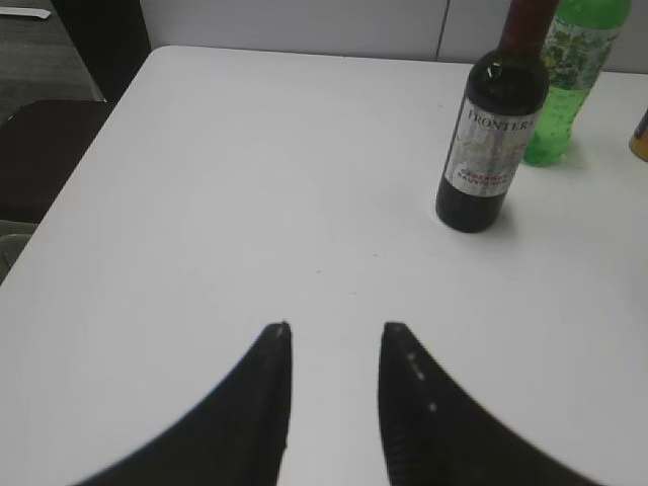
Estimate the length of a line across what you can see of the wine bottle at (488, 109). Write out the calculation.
Physical span ≈ 5.4 cm
Edges: (462, 103), (534, 122)
Span in pixels = sqrt((534 - 462)^2 + (122 - 103)^2) = 74 px
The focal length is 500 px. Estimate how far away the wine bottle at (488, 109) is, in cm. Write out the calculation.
Distance from the camera = focal length * physical span / span in pixels = 500 * 5.4 / 74 = 36.5 cm
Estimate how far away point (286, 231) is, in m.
0.460
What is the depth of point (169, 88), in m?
0.623
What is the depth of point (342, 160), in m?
0.533
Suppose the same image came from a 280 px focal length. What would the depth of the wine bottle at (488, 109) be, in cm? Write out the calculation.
Distance from the camera = focal length * physical span / span in pixels = 280 * 5.4 / 74 = 20.4 cm
